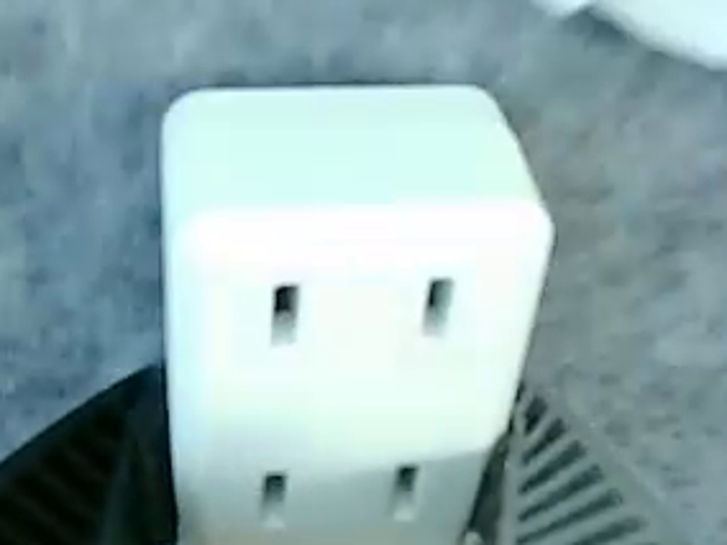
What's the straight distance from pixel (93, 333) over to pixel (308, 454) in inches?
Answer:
Close to 1 inch.
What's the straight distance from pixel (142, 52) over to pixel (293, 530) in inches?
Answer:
Close to 2 inches.
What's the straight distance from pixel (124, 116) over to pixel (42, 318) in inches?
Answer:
Close to 1 inch.
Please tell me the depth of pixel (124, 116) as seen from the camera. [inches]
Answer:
It's roughly 4 inches from the lens.
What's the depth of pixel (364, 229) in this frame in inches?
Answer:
It's 4 inches away.
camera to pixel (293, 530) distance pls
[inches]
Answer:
5 inches.
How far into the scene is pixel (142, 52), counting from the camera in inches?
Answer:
Close to 4 inches.
